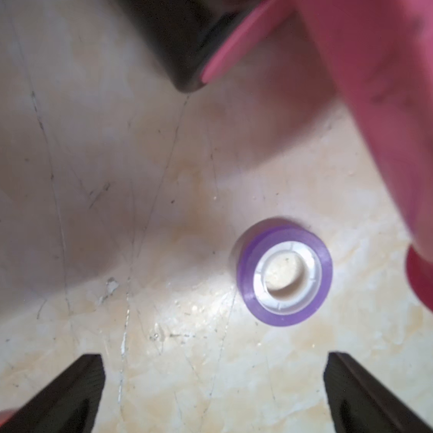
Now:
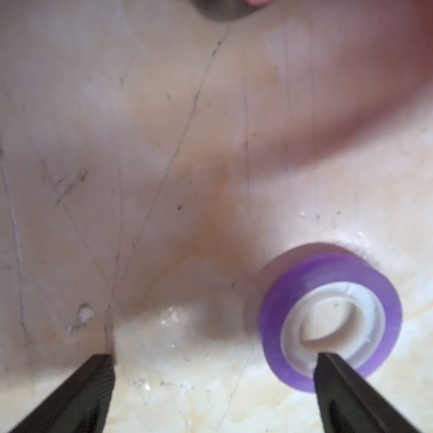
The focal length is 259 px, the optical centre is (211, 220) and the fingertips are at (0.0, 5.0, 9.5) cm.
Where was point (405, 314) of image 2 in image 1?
[335, 260]
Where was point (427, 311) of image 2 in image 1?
[350, 257]
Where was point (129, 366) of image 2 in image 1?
[146, 325]
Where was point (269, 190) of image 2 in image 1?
[230, 183]
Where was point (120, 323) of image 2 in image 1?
[137, 291]
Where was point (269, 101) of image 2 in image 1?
[222, 128]
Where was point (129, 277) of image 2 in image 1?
[141, 255]
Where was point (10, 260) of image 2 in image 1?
[57, 252]
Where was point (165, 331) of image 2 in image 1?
[169, 293]
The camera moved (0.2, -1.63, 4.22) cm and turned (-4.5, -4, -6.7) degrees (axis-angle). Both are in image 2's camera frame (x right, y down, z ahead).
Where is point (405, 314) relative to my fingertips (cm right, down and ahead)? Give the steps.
Match in image 1: (335, 260)
Lens distortion: small
Without the rotation = (335, 260) rotated by (4.5, 4, 6.7) degrees = (352, 256)
Parallax in y = 256 - 314 = -58 px
Pixels from centre = 256 - 220 = 36 px
Depth = (focal length · move down - pixels from centre · move ahead) / parallax = (259 · (-1.63) - 36 · 4.22) / (-58) = (-422.17 - 151.92) / (-58) = -574.09 / (-58) = 9.9 cm
Right of the camera ≈ 7.4 cm
Down from the camera ≈ 3.4 cm
From the fingertips = (right, down, depth) - fingertips = (7.4, 3.4, 9.9) - (0.0, 5.0, 9.5) = (7.4, -1.6, 0.4) cm
Would the fingertips close on that exact spot? no
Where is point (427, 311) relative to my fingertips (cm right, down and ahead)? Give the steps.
Match in image 1: (350, 257)
Lens distortion: small
Without the rotation = (350, 257) rotated by (4.5, 4, 6.7) degrees = (368, 255)
Parallax in x = 368 - 427 = -59 px
Pixels from centre = 368 - 211 = 157 px
Depth = (focal length · move right - pixels from centre · move ahead) / parallax = (259 · 0.2 - 157 · 4.22) / (-59) = (51.8 - 662.54) / (-59) = -610.74 / (-59) = 10.4 cm
Right of the camera ≈ 8.7 cm
Down from the camera ≈ 3.4 cm
From the fingertips = (right, down, depth) - fingertips = (8.7, 3.4, 10.4) - (0.0, 5.0, 9.5) = (8.7, -1.6, 0.9) cm
Would the fingertips close on that exact spot? no
